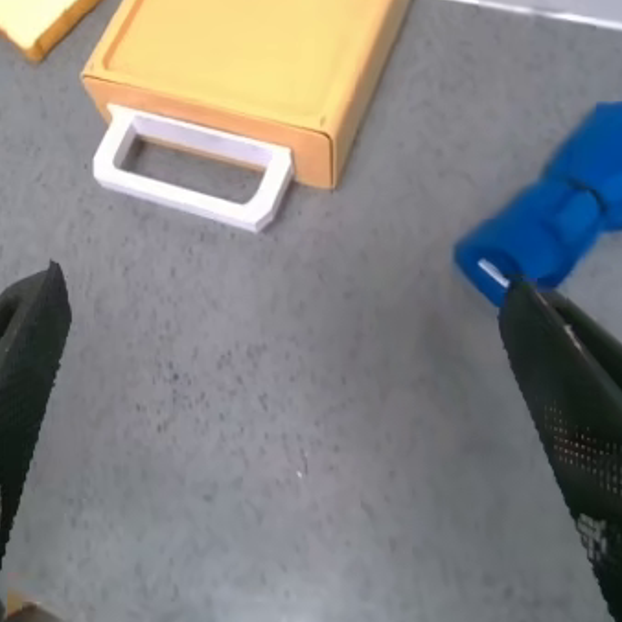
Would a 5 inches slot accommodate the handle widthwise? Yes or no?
yes
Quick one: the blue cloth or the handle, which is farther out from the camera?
Looks like the handle.
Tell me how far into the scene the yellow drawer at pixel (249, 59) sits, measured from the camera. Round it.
The camera is 17 inches from the yellow drawer at pixel (249, 59).
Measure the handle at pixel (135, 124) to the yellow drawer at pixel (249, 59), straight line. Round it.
I get 4 inches.
